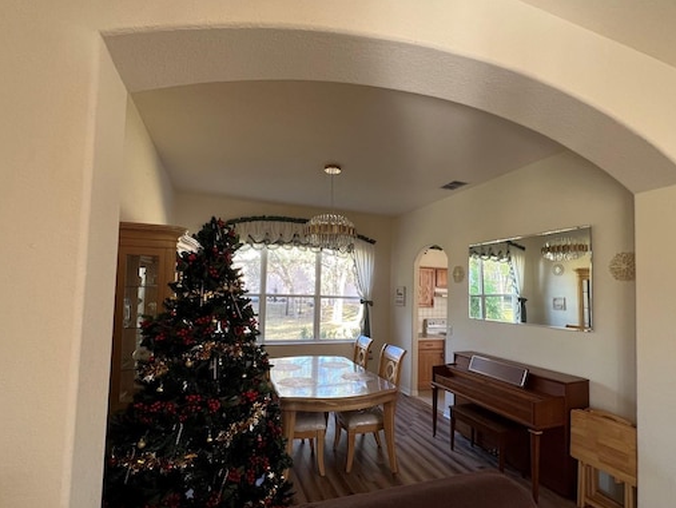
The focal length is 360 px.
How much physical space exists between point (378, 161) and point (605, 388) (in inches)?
100.0

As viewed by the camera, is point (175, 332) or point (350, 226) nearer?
point (175, 332)

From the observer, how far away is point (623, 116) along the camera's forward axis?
169 centimetres

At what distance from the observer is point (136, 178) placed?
2601 mm

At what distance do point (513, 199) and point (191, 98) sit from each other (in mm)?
2890

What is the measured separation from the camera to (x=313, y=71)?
1.39 metres

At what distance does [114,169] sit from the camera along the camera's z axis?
3.87 feet

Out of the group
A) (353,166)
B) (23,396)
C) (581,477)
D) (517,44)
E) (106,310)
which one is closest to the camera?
(23,396)

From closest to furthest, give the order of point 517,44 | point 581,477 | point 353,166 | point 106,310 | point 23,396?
1. point 23,396
2. point 106,310
3. point 517,44
4. point 581,477
5. point 353,166

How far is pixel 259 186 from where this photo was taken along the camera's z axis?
4.31m

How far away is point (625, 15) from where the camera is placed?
1.56 metres

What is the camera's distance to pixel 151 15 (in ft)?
3.56

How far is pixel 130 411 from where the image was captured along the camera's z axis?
1.57 meters

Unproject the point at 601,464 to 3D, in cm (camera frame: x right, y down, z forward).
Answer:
(173, 139, 222)

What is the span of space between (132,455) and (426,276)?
5143mm

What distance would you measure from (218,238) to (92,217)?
77 centimetres

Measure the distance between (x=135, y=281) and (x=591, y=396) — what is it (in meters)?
3.28

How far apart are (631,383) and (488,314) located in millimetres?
1385

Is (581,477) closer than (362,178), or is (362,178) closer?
(581,477)

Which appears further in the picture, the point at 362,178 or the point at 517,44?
the point at 362,178

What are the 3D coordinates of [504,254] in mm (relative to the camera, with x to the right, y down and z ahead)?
(1651, 16, 3505)

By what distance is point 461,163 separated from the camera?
132 inches

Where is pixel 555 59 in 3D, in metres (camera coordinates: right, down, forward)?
(0.92, -0.82, 1.54)
